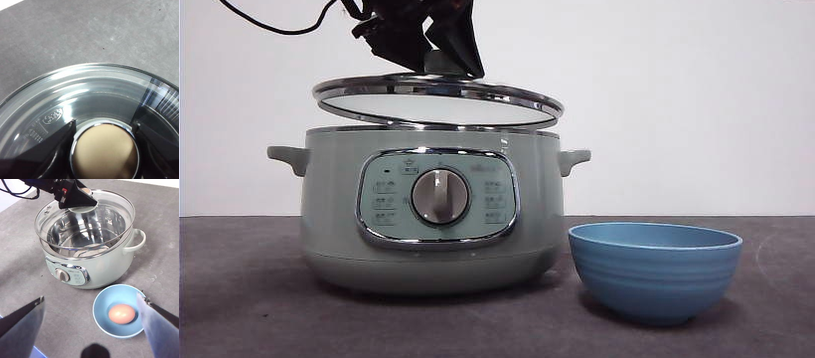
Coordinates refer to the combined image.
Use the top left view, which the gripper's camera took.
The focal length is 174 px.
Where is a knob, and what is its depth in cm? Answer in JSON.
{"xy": [105, 153], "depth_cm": 9.8}
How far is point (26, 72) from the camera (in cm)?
38.6
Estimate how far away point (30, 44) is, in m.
0.426
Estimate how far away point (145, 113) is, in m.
0.184
